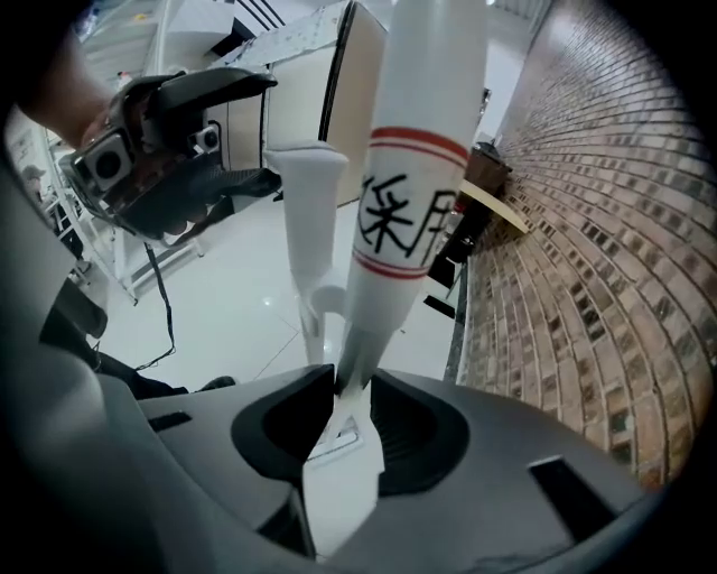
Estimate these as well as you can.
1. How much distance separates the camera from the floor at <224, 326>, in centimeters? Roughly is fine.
73
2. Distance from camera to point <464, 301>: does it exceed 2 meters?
No
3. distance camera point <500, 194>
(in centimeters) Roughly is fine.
132
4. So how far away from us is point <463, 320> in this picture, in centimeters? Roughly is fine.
99
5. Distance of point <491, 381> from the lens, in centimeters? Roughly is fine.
50
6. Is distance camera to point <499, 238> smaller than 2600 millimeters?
Yes
